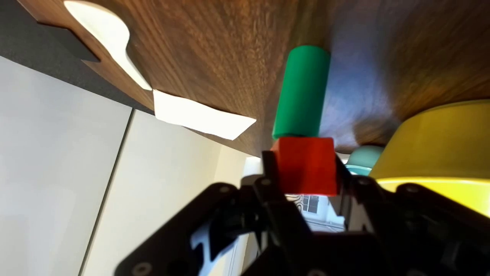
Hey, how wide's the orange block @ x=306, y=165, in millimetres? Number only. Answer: 30
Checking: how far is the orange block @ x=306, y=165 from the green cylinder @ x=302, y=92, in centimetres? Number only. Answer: 5
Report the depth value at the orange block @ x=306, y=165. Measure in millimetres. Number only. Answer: 143
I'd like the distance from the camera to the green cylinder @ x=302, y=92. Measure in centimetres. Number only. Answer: 17
